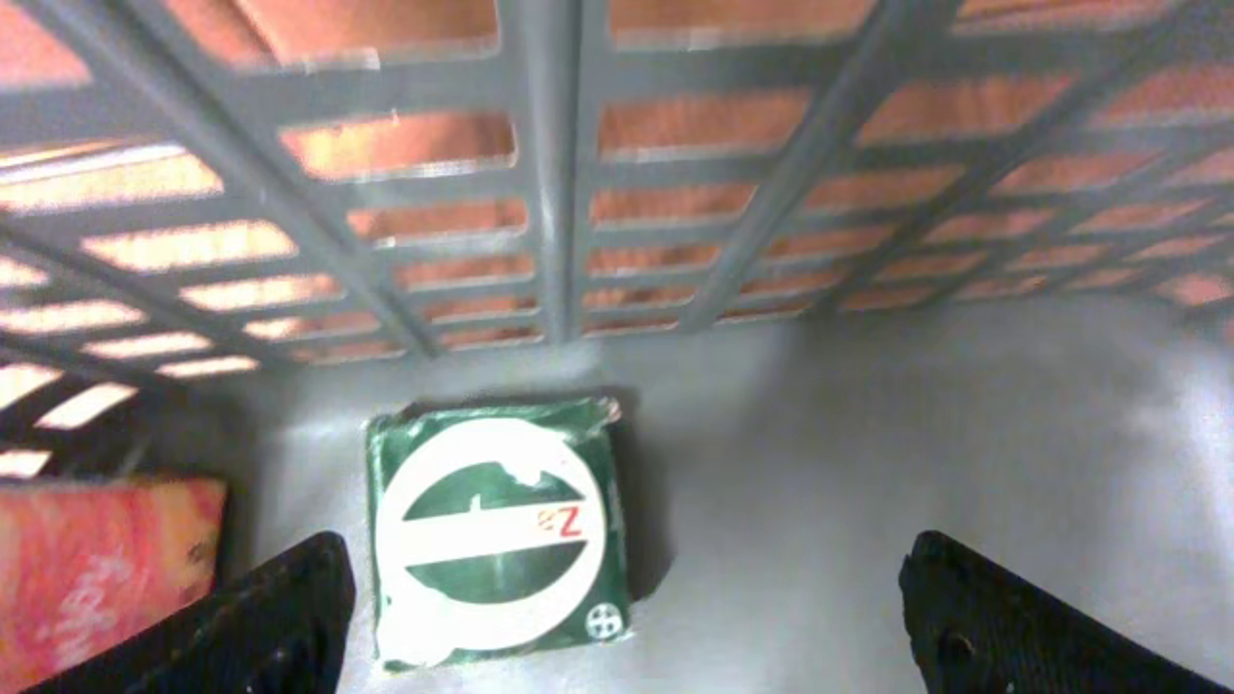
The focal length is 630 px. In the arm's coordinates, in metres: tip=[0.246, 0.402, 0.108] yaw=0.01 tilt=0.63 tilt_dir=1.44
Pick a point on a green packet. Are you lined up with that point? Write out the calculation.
Green packet: at (494, 504)
Spot straight below the gripper: (591, 524)
Offset right in the picture ≈ -0.024 m
Offset up in the picture ≈ 0.004 m
Picture right, in the arm's axes = (cos(yaw), sin(yaw)) = (cos(0.01), sin(0.01)) = (1.000, 0.010)
Picture up, in the arm's axes = (-sin(yaw), cos(yaw)) = (-0.010, 1.000)
Move = offset right × picture right + offset up × picture up = -0.024 × (1.000, 0.010) + 0.004 × (-0.010, 1.000) = (-0.024, 0.004) m
Target = tip + move = (0.246, 0.402) + (-0.024, 0.004) = (0.222, 0.406) m
Distance to move = √((-0.024)² + 0.004²) = 0.024 m
Lined up (within 0.02 m)? 0.024 ≥ 0.02, so no
